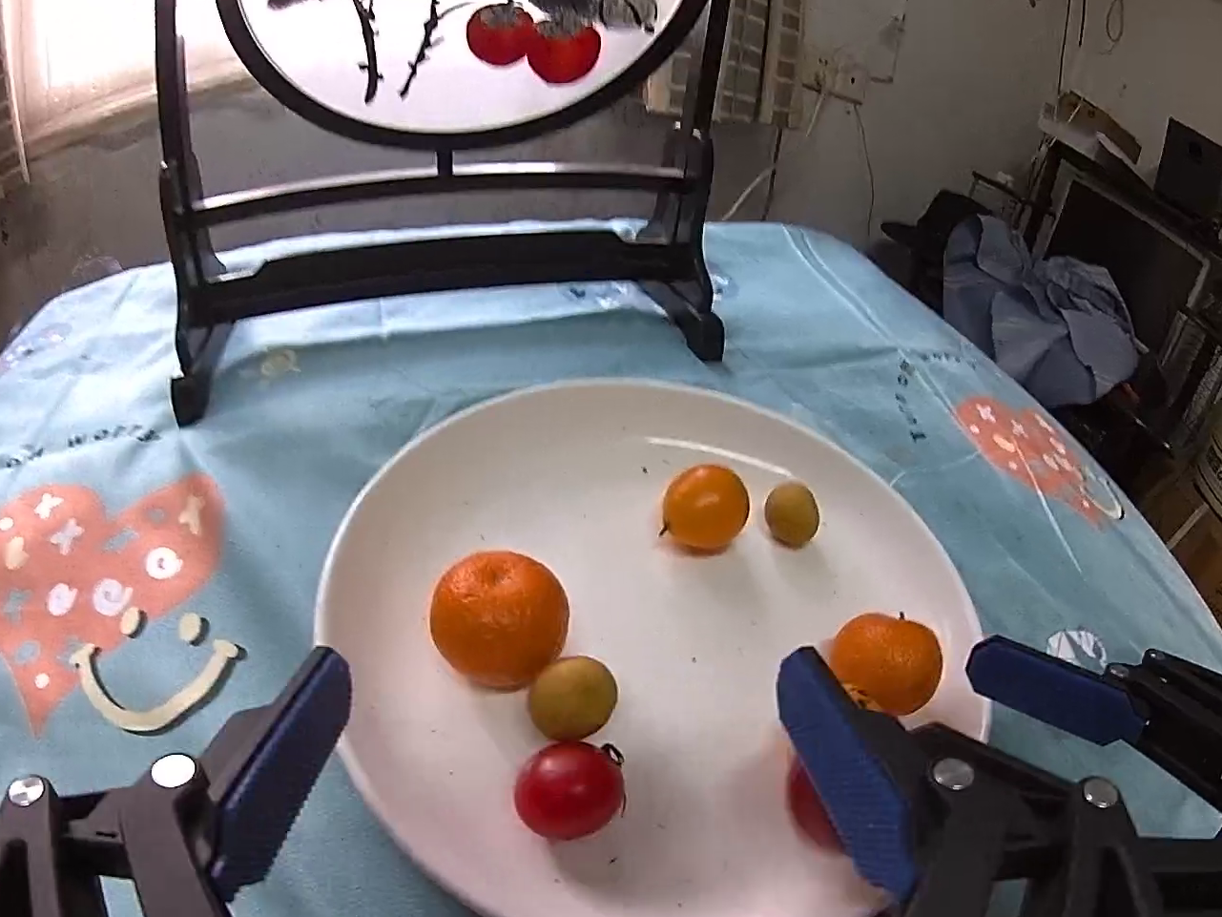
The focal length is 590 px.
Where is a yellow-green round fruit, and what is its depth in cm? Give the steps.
Position in the image: (572, 697)
Opposite edges: (531, 719), (614, 678)
Apparent size = sqrt((614 - 531)^2 + (719 - 678)^2) = 93 px
Real size: about 2.8 cm
Depth = focal length * real size / apparent size = 590 * 2.8 / 93 = 17.8 cm
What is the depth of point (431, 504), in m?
0.239
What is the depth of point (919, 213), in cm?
108.9
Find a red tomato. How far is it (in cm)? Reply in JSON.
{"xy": [568, 789], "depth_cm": 14.7}
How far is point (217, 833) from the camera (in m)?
0.060
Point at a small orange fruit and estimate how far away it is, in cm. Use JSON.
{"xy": [706, 508], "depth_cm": 23.6}
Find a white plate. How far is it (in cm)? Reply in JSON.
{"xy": [391, 553], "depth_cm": 21.6}
